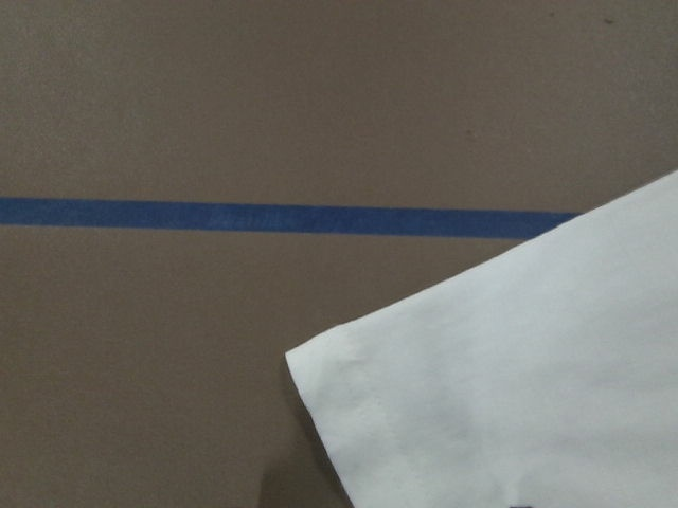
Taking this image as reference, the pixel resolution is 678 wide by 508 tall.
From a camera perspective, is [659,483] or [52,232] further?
[52,232]

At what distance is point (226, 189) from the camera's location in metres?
0.174

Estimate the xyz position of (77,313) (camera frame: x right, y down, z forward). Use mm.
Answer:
(-88, 19, 166)

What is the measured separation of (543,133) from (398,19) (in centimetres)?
6.9

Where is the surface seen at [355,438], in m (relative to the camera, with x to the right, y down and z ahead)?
(0.005, 0.057, 0.155)

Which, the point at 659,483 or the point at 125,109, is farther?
the point at 125,109

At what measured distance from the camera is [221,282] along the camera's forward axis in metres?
0.167

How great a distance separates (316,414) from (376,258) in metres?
0.054

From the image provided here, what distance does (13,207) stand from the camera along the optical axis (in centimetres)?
17.5

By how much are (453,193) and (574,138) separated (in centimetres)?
4.8

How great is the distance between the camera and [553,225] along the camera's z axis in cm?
16.8

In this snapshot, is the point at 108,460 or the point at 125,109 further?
the point at 125,109

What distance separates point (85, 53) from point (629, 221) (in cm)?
20.7

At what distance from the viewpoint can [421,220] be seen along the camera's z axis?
0.556 ft

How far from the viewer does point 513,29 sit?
18.4 cm

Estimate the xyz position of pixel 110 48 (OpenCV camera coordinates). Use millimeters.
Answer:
(-87, -79, 187)

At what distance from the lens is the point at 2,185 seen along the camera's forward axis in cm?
17.7

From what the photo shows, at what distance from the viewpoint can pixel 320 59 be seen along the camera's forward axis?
0.601 feet

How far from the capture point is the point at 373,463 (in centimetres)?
15.3

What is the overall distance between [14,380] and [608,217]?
0.206 meters

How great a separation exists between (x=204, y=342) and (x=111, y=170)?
7.1 centimetres
